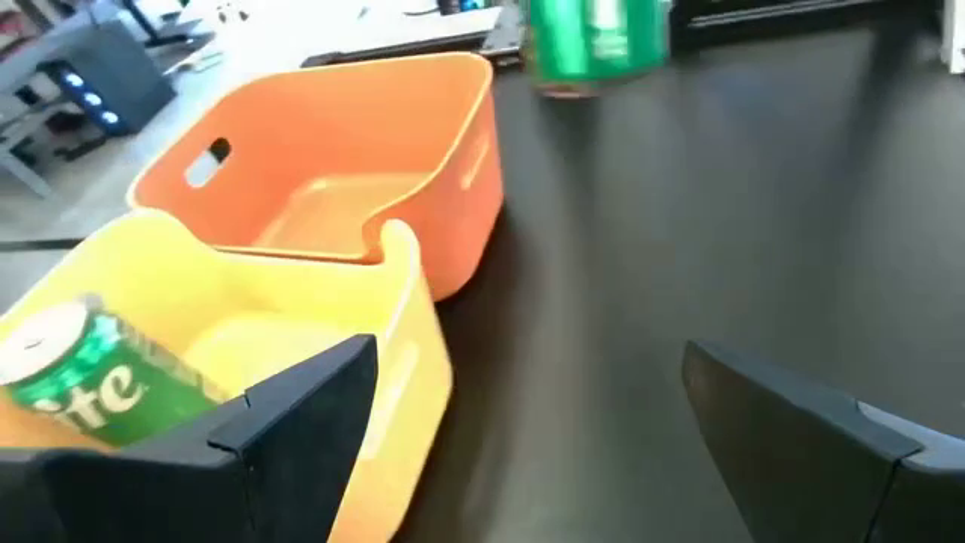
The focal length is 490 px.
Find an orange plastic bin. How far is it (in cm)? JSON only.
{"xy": [336, 148], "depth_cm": 49.5}
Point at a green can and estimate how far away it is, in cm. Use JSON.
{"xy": [88, 374], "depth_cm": 27.6}
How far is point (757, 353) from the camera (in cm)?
29.7
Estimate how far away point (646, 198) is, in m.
0.402
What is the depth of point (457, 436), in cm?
31.0
